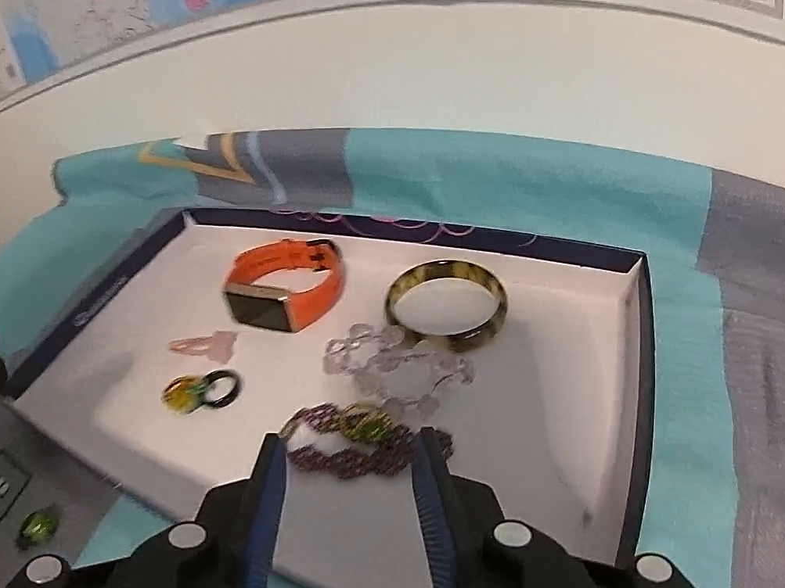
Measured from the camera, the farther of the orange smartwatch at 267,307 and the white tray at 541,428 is the orange smartwatch.
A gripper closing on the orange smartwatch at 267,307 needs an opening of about 2.5 in.
